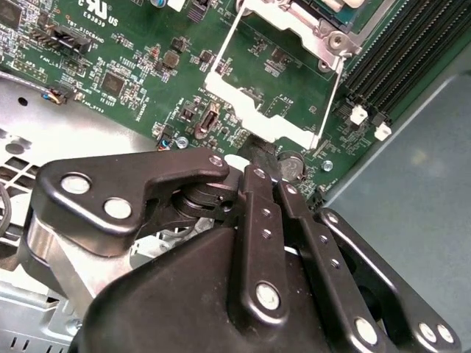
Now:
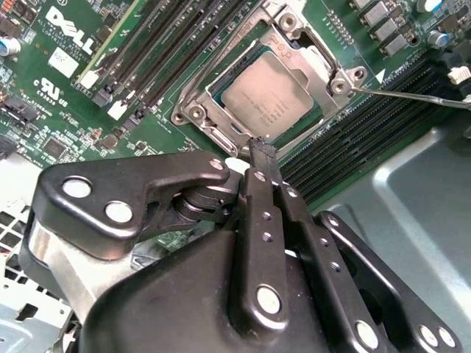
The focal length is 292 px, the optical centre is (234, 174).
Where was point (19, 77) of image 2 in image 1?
[62, 0]
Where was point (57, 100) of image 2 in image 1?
[106, 19]
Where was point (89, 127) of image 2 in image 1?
[145, 46]
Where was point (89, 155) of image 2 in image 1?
[151, 84]
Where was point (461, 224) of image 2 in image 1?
out of view
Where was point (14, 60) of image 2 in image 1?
out of view
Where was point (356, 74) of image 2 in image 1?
out of view
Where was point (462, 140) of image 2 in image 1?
out of view
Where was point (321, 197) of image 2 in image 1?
[425, 76]
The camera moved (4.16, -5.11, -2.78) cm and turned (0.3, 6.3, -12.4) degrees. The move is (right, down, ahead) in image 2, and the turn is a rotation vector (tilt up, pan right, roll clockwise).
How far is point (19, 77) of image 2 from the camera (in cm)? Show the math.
Same point in image 1: (62, 0)
Lens distortion: small
With the camera's turn undone = (62, 0) rotated by (-0.3, -6.3, 12.4) degrees = (62, -48)
Parallax in y = -48 - 77 = -125 px
Pixels from centre = -48 - 174 = -222 px
Depth = (focal length · move down - pixels from centre · move ahead) / parallax = (292 · (-5.11) - (-222) · (-2.78)) / (-125) = (-1492.12 - 617.16) / (-125) = -2109.28 / (-125) = 16.9 cm
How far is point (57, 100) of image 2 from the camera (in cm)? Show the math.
Same point in image 1: (106, 19)
Lens distortion: small
With the camera's turn undone = (106, 19) rotated by (-0.3, -6.3, 12.4) degrees = (105, -15)
Parallax in y = -15 - 100 = -115 px
Pixels from centre = -15 - 174 = -189 px
Depth = (focal length · move down - pixels from centre · move ahead) / parallax = (292 · (-5.11) - (-189) · (-2.78)) / (-115) = (-1492.12 - 525.42) / (-115) = -2017.54 / (-115) = 17.5 cm
